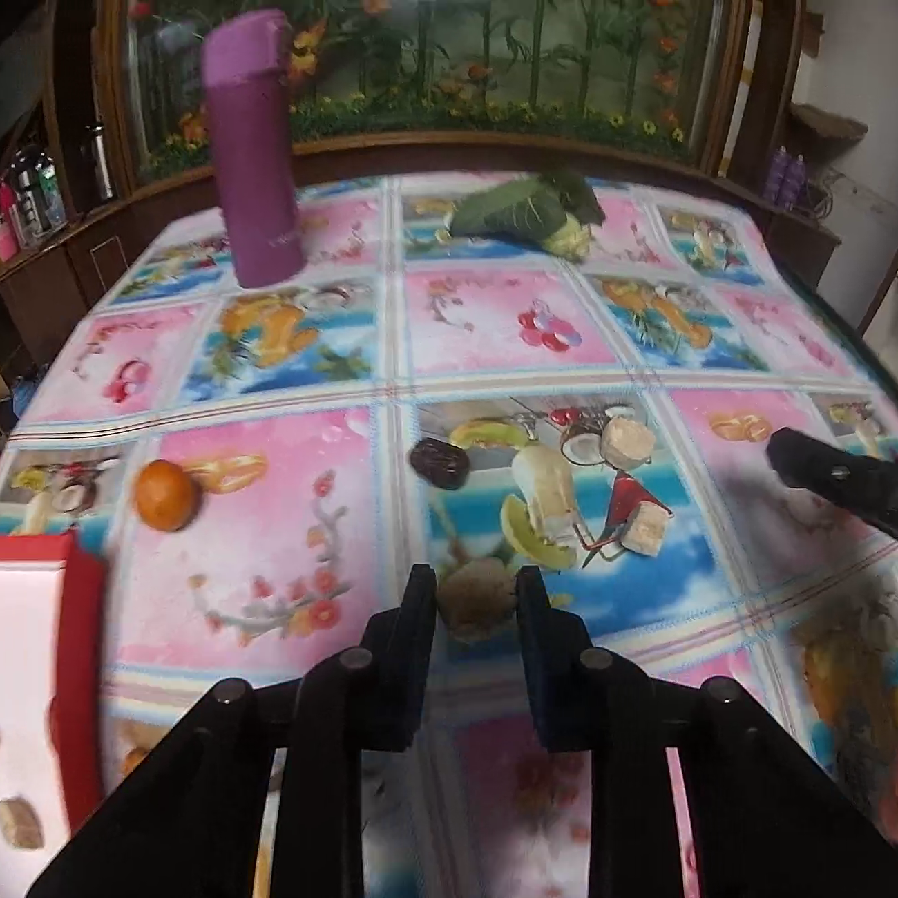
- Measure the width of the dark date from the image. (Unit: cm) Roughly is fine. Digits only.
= 3
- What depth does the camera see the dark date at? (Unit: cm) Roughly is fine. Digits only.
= 17
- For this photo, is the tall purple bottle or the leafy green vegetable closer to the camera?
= tall purple bottle
